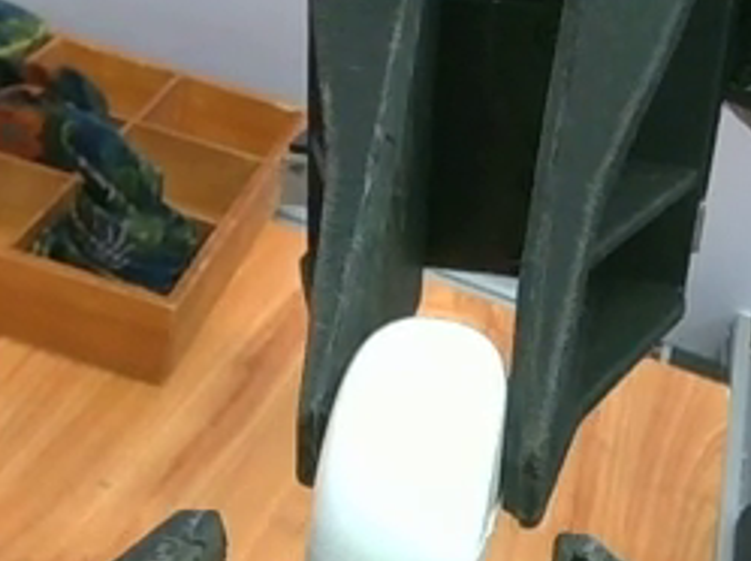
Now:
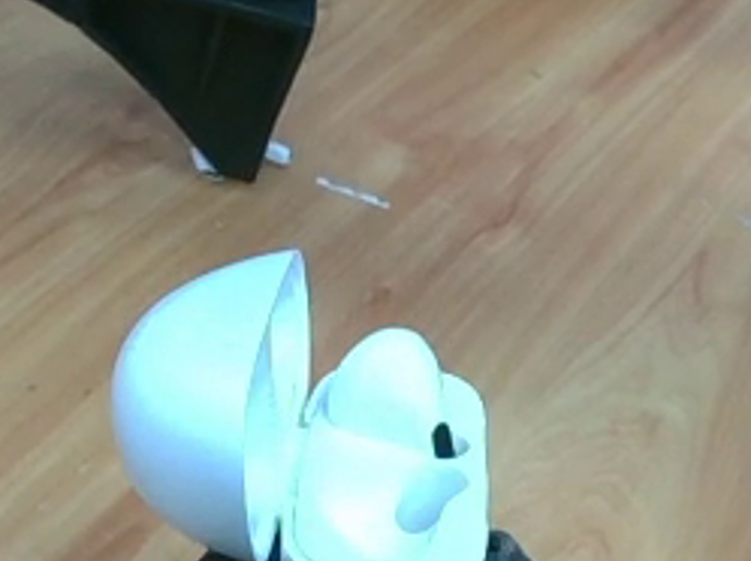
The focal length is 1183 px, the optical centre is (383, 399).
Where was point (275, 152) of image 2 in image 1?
out of view
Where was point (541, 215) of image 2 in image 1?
out of view
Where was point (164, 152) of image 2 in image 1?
out of view
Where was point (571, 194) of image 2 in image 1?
out of view
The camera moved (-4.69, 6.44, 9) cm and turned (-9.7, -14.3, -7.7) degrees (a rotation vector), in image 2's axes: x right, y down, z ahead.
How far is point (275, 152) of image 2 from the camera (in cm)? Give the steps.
Same point in image 1: out of view, so can't triangulate
Depth by eye ≈ 39.3 cm
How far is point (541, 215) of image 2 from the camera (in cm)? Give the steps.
Same point in image 1: out of view, so can't triangulate
Depth by eye ≈ 40.2 cm
